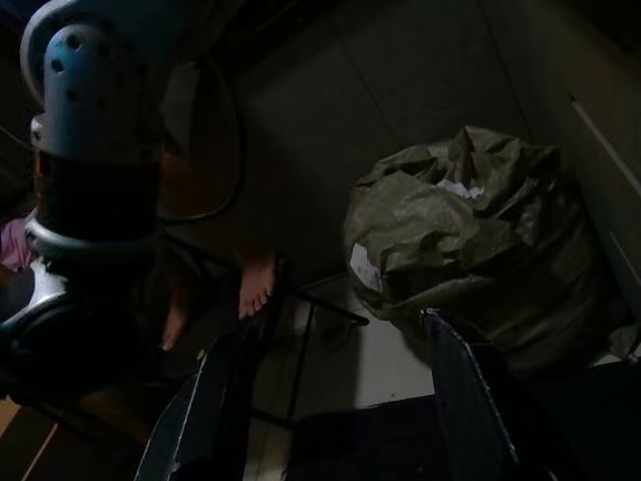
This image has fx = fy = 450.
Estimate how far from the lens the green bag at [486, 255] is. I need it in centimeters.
80 cm
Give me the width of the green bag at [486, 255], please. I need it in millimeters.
476 mm
